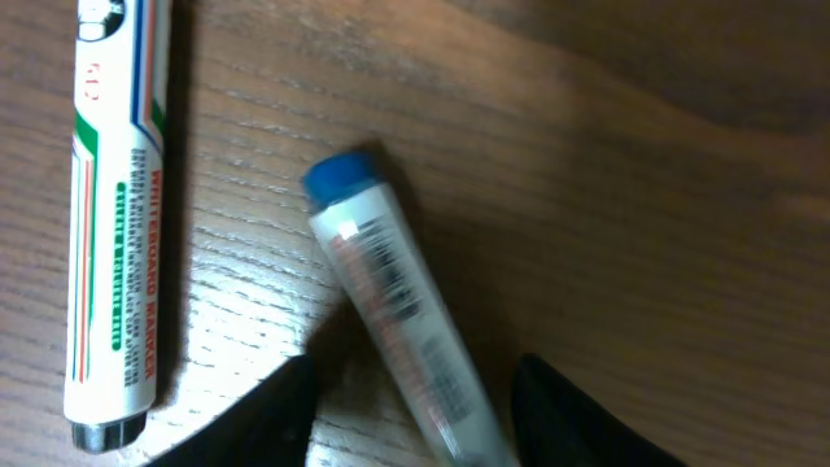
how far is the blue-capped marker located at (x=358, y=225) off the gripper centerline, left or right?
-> left 1.0 centimeters
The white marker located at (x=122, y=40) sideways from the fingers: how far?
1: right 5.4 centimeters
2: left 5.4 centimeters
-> 2
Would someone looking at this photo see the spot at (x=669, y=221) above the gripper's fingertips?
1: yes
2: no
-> 1
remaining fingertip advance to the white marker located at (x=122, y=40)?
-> 1.3 centimeters
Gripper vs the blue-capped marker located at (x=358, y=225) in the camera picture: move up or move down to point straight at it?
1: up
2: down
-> 1
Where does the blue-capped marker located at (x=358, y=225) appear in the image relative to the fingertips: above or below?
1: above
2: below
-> 1
